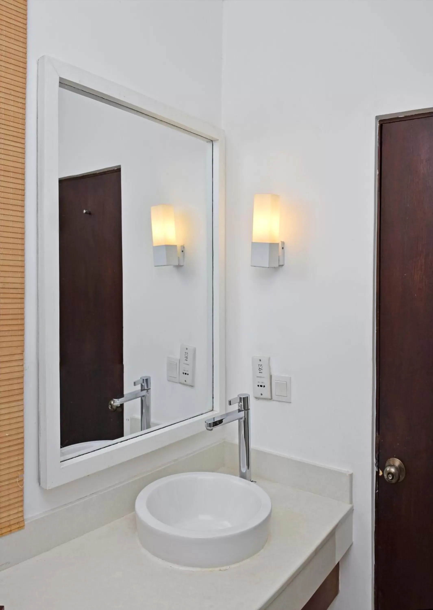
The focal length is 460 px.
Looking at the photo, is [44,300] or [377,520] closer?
[44,300]

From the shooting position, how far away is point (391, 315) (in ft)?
4.31

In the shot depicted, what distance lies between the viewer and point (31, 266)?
1056mm

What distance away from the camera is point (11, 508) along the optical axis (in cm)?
101

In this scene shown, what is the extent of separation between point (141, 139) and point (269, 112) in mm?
459

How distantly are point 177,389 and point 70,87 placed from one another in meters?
0.90

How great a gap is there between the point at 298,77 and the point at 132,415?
1157 millimetres

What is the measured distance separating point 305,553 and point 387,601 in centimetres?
44

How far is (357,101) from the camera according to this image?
1353 mm

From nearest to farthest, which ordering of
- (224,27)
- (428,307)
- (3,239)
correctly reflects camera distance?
(3,239), (428,307), (224,27)

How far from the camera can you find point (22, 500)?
40.4 inches

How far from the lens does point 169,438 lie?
138 cm

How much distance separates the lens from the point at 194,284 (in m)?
1.55

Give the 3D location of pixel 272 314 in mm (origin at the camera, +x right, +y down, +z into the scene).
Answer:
(186, 33, 1530)

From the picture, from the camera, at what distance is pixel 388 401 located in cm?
133

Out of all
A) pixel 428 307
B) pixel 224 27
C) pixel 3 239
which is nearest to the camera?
pixel 3 239

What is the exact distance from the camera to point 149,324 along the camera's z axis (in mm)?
1406

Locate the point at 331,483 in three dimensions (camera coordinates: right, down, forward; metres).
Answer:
(0.35, 0.54, 1.40)

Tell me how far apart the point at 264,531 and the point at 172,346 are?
0.61 meters

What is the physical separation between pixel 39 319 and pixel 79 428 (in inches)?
11.9

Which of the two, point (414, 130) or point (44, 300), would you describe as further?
point (414, 130)

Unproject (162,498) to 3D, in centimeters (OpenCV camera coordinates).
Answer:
(-15, 54, 128)

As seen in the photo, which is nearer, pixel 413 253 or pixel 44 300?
pixel 44 300
